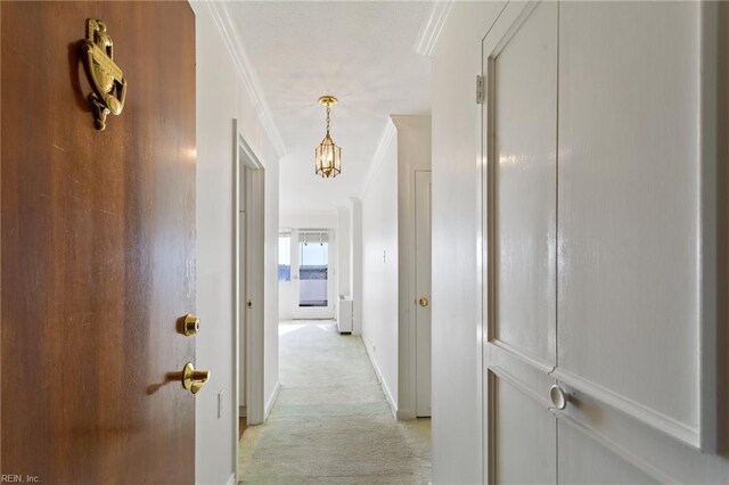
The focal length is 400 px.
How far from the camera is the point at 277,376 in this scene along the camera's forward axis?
12.8ft

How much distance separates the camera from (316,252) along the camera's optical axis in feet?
29.6

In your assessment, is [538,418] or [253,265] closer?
[538,418]

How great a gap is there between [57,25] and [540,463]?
1335 millimetres

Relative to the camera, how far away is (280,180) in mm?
5746

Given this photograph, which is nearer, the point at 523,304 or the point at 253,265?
the point at 523,304

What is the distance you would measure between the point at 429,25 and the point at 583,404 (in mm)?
1759

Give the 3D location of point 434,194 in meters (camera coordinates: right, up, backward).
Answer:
(0.37, 0.25, -2.09)

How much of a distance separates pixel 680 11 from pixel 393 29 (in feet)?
5.17

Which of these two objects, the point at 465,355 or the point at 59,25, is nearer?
the point at 59,25

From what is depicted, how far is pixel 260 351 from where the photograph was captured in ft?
10.3

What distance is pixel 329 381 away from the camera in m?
4.23

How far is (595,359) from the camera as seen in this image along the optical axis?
798mm

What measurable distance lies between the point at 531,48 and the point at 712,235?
0.74 m

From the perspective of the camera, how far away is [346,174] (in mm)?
5371

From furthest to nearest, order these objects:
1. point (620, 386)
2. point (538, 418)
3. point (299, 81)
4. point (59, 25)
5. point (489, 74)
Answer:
point (299, 81)
point (489, 74)
point (538, 418)
point (620, 386)
point (59, 25)

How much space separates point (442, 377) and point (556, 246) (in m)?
1.17

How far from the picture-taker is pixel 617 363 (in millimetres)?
735

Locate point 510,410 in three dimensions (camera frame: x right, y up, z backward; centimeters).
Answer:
(44, -50, -119)

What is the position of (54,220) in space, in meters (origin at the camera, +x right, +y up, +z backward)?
(-0.47, 0.03, -0.60)

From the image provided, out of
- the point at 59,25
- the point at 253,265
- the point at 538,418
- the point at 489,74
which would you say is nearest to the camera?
the point at 59,25

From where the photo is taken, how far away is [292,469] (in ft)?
7.99

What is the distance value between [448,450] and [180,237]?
1508 millimetres
